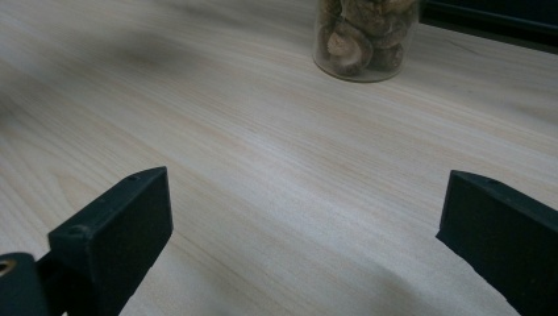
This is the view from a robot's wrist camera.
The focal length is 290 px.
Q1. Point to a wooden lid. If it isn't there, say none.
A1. none

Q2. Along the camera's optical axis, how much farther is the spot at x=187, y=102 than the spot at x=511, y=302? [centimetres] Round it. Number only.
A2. 11

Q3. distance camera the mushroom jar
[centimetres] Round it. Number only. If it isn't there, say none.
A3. 17

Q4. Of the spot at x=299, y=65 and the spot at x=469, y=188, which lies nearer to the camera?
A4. spot at x=469, y=188

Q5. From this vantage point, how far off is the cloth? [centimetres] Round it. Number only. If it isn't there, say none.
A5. none

